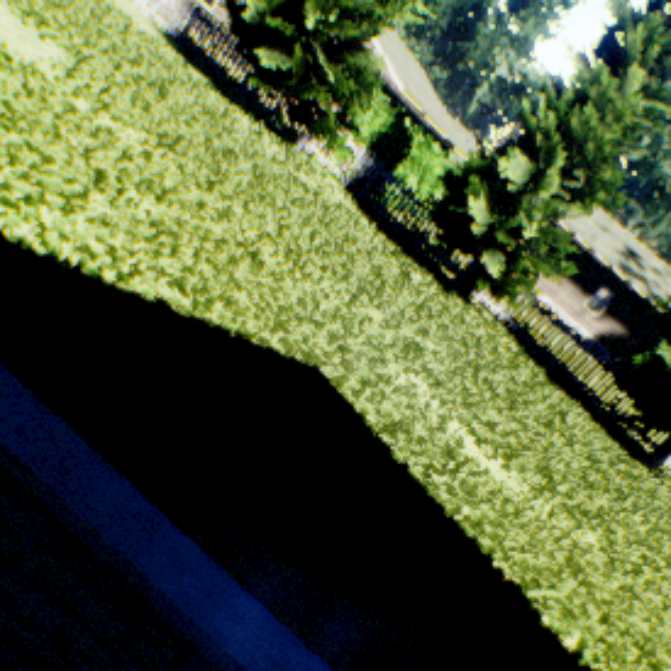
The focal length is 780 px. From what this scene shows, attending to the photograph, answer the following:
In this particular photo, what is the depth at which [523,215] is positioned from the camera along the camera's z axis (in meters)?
21.2

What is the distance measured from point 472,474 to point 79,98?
7.30m

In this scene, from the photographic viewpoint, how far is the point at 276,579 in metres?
4.60

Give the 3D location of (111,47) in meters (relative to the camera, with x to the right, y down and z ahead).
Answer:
(-4.31, -5.35, 16.45)

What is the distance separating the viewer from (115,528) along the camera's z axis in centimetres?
261

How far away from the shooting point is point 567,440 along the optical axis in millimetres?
15652

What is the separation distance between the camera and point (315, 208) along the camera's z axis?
17.5 metres

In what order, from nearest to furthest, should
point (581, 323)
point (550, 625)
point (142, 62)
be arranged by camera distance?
point (550, 625) → point (142, 62) → point (581, 323)

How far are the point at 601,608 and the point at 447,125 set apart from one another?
41.5 m

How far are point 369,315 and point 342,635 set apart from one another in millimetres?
8170

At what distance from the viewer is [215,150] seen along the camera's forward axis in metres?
14.8

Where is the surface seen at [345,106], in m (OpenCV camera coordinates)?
(0.32, -6.38, 24.21)

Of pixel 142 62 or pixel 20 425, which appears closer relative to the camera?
pixel 20 425

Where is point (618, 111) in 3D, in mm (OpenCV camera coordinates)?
(7068, -5371, 20594)

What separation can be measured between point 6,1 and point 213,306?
855cm

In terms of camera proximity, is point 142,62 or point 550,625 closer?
point 550,625

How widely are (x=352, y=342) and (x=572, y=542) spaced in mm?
3818

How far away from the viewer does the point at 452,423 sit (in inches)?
419

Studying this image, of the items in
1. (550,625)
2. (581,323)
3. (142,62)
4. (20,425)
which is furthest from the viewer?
(581,323)

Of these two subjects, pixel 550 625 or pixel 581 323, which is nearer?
pixel 550 625

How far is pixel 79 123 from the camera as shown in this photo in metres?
10.2

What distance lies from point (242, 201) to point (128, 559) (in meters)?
11.1

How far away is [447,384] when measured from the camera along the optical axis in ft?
39.4
